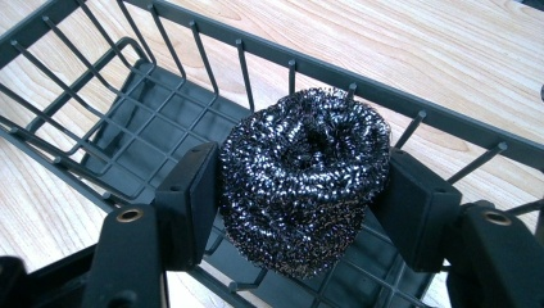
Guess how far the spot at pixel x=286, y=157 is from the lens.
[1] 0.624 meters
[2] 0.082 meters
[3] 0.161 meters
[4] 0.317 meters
[2] 0.082 meters
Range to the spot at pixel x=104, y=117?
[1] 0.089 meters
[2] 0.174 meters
[2] 0.174 meters
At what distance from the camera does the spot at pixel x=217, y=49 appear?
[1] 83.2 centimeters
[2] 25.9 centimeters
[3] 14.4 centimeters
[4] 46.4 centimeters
[2] 25.9 centimeters
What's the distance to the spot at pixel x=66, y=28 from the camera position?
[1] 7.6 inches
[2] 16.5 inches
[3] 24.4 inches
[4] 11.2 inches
[4] 11.2 inches
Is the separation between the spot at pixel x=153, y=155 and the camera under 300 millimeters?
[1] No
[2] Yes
[2] Yes
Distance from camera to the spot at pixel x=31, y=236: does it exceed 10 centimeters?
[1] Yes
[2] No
[1] Yes
